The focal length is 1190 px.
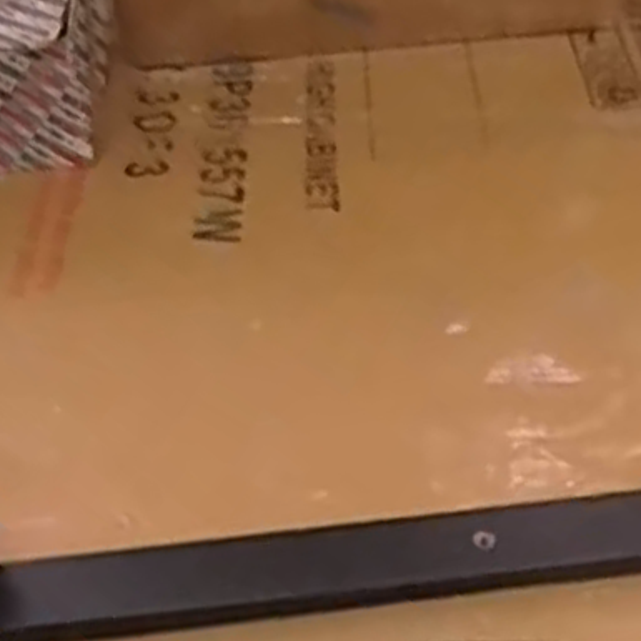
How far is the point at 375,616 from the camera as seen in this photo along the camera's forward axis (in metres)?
0.53

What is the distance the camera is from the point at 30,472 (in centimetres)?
58.9

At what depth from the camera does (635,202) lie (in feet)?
2.40

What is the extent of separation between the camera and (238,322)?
679 mm

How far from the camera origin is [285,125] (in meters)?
0.80

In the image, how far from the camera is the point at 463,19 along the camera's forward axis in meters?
0.85

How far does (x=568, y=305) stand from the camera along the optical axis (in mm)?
682

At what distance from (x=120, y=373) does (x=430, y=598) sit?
209mm

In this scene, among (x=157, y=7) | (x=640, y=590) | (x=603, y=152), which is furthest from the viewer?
(x=157, y=7)

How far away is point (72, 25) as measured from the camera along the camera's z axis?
715mm

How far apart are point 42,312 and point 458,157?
0.933 feet

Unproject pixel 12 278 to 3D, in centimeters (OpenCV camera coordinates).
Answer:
(-18.0, -2.4, 68.5)

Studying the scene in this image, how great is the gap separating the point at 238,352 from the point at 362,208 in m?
0.14

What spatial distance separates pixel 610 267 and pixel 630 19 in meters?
0.26

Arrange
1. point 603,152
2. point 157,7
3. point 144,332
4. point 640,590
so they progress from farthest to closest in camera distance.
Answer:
point 157,7, point 603,152, point 144,332, point 640,590

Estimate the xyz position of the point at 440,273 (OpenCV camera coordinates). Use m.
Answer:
(0.070, -0.028, 0.704)

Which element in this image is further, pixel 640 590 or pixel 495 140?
pixel 495 140

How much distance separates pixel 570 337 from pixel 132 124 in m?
0.33

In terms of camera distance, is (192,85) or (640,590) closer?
(640,590)

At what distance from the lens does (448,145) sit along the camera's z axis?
2.548ft

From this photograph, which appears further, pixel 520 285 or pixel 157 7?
pixel 157 7

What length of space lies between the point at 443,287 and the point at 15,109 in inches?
11.28

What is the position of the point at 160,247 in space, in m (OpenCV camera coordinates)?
(-0.097, -0.044, 0.715)
